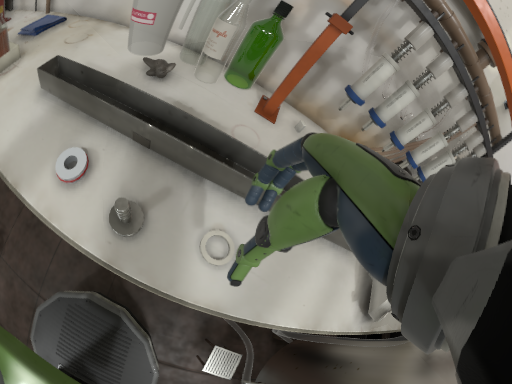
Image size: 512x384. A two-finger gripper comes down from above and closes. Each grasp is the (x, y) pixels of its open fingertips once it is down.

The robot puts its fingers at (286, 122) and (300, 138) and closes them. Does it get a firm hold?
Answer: No

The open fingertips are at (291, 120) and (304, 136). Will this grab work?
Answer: Yes

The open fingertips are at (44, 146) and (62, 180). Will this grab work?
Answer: No

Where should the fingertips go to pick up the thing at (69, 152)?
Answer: [[52, 181], [93, 154]]

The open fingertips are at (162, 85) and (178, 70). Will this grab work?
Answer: No

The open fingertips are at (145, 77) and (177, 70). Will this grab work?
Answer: Yes

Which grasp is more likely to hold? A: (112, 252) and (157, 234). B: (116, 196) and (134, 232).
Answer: B

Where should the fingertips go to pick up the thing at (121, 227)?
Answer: [[113, 233], [137, 197]]

